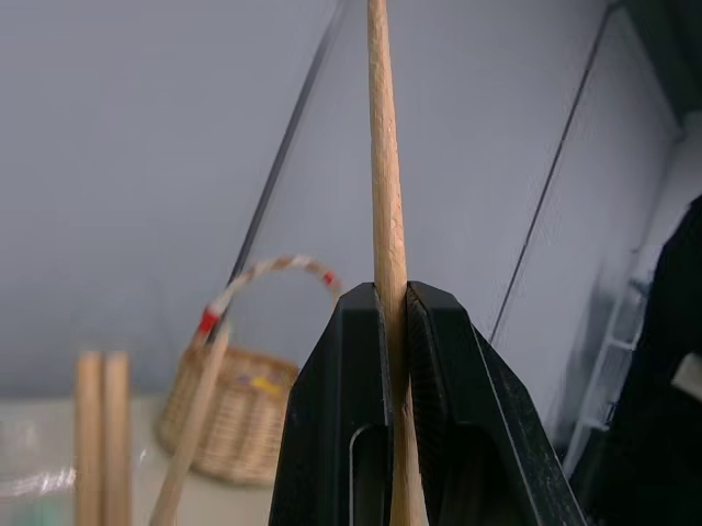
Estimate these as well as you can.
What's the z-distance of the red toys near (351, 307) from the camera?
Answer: I don't see the red toys anywhere in the frame.
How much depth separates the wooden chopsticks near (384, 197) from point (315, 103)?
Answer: It's 75.0cm deeper.
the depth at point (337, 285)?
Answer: Close to 58.3cm.
